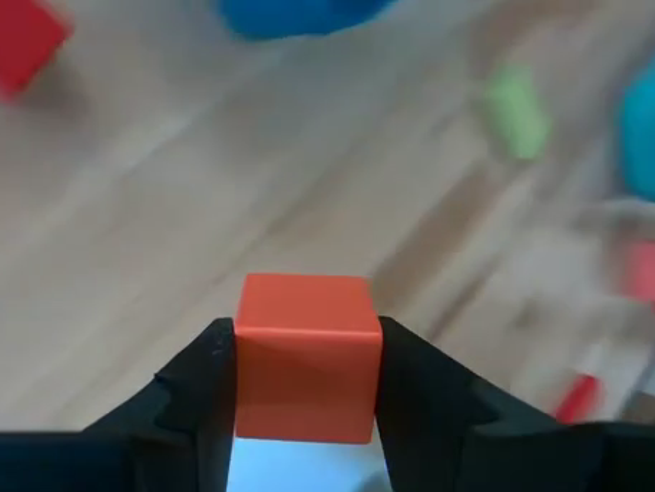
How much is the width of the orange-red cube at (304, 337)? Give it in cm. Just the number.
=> 2.8
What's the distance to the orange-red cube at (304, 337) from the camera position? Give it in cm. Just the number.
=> 9.0
